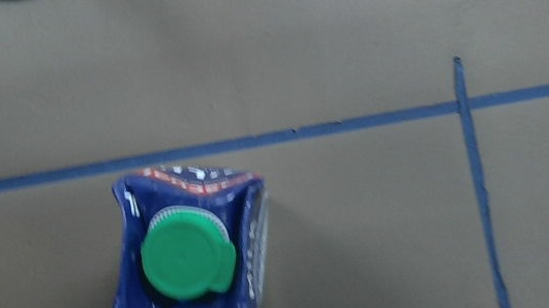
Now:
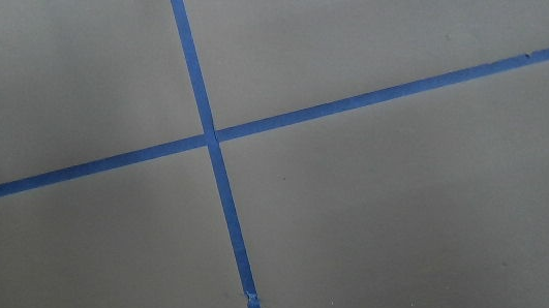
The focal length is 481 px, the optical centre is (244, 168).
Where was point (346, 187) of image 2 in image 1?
[93, 256]
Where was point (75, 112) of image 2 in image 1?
out of view
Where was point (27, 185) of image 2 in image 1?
out of view
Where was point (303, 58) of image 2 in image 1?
[59, 117]
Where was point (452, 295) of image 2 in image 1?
out of view
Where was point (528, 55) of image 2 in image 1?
[296, 130]
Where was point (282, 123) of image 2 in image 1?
[32, 183]
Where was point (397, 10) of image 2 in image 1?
[161, 75]
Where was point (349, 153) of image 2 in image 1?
[100, 220]
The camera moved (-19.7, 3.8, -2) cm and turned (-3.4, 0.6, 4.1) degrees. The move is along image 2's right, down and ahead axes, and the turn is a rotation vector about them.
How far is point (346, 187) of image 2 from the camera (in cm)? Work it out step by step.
In image 1: (93, 256)
Lens distortion: small
Without the rotation = (93, 256) rotated by (3.4, -0.6, -4.1) degrees = (95, 238)
Parallax in x = 95 - 346 = -251 px
Pixels from centre = 95 - 244 = -149 px
Depth = (focal length * move right - pixels from centre * move ahead) / parallax = (481 * (-19.7) - (-149) * (-2)) / (-251) = (-9475.7 - 298) / (-251) = -9773.7 / (-251) = 38.9 cm
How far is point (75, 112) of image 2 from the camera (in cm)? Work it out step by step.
In image 1: out of view, so can't triangulate
Depth ~ 38.5 cm
